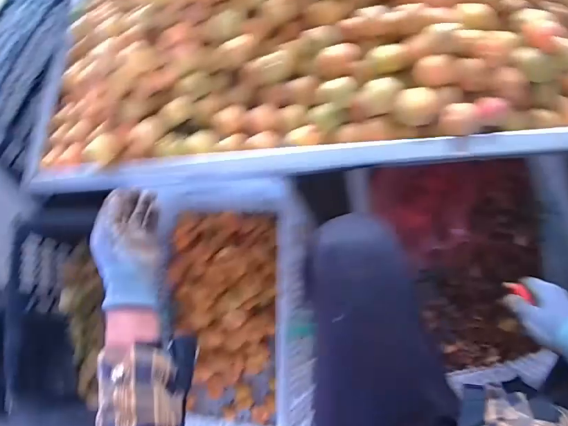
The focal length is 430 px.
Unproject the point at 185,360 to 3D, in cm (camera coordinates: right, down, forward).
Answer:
(-11.3, 16.9, 45.6)

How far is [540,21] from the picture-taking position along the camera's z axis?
17.10 inches

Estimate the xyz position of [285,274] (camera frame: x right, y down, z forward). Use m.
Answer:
(0.002, 0.099, 0.680)

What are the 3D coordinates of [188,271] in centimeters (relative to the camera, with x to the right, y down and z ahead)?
(-20.8, 12.9, 91.3)

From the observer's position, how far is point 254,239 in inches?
35.69

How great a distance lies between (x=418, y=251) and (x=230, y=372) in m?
0.484

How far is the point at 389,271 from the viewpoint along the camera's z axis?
46.2 cm

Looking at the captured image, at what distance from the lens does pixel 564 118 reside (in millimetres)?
445

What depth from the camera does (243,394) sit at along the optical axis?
896mm

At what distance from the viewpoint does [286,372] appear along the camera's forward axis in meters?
0.651

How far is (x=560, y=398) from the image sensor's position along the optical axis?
1.318 feet

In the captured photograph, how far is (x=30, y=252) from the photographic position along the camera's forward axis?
0.895m

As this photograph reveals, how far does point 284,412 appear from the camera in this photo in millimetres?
626

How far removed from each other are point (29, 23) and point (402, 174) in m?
0.849
